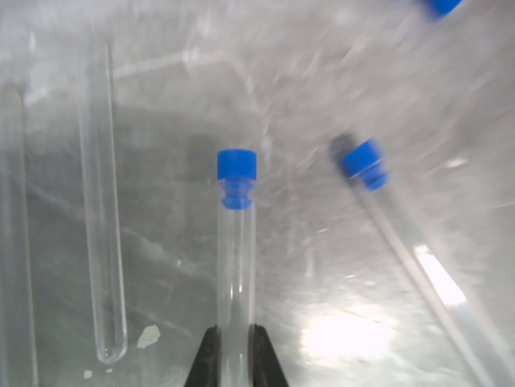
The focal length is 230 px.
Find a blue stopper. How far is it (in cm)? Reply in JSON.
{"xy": [363, 162], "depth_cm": 10.9}
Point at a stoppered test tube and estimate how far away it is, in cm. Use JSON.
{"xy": [484, 349], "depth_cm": 11.4}
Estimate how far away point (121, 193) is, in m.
0.125
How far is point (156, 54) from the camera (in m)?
0.129
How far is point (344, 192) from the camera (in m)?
0.121
